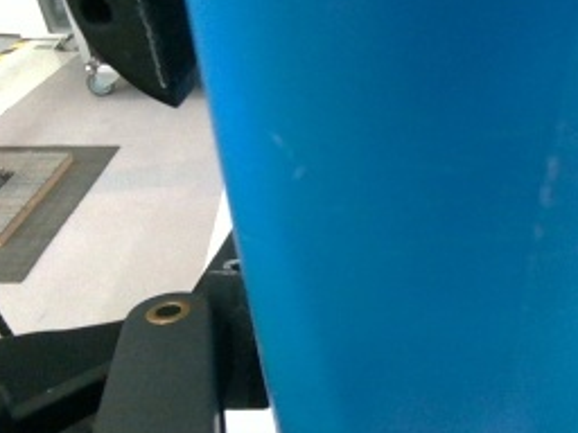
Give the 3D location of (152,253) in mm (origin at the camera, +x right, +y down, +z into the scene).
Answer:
(-341, 94, 1322)

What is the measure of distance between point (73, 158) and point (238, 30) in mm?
1856

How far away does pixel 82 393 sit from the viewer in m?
0.076

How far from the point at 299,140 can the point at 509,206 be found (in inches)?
0.76

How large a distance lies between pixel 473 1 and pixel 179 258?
1299mm

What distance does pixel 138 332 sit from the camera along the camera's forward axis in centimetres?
7.7

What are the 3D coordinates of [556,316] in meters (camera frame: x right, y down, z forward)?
(0.027, 0.010, 0.047)

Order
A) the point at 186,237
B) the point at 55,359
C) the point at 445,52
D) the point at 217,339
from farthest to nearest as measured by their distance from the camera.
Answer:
the point at 186,237 → the point at 55,359 → the point at 217,339 → the point at 445,52

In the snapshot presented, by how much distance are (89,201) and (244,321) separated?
1562 mm

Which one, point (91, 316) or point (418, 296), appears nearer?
point (418, 296)

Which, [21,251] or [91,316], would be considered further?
[21,251]

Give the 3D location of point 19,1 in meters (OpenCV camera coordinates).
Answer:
(-1.498, -1.218, 2.955)

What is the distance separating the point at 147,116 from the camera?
199.0 centimetres

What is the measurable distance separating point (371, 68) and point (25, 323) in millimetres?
1286

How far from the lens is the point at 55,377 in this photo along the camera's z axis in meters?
0.318

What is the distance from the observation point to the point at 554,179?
3.9cm

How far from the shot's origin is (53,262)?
132.6 centimetres

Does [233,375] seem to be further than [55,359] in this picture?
No

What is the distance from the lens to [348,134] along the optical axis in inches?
1.60

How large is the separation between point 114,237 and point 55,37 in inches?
81.33

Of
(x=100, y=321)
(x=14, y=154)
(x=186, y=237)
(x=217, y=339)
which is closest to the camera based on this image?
(x=217, y=339)

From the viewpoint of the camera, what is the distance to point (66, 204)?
5.053 ft

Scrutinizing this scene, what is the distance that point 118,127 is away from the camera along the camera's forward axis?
1.936 metres
